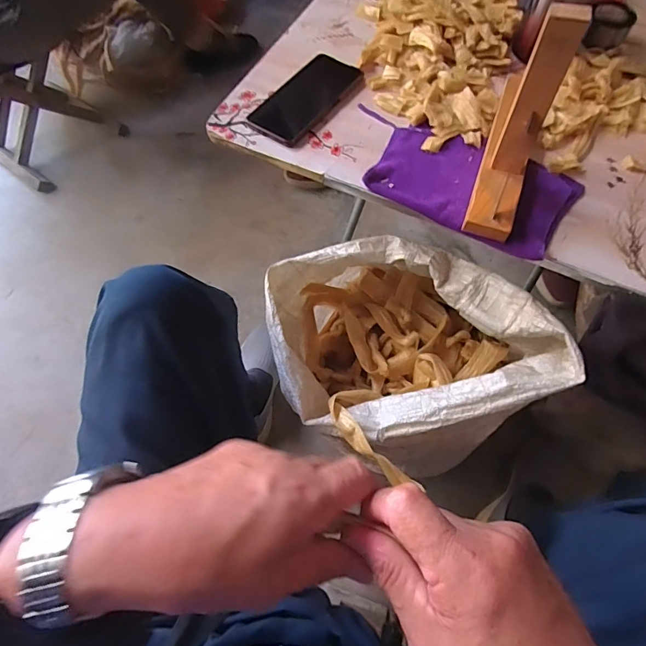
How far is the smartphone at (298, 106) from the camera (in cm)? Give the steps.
Edge pixels: (265, 136), (347, 64)
Real size across the view ≈ 14.2 cm
Size in pixels = √((347 − 265)² + (136 − 64)²) = 109 px
Focal length ≈ 420 px
Depth = focal length × real size / size in pixels = 420 × 14.2 / 109 = 54.7 cm
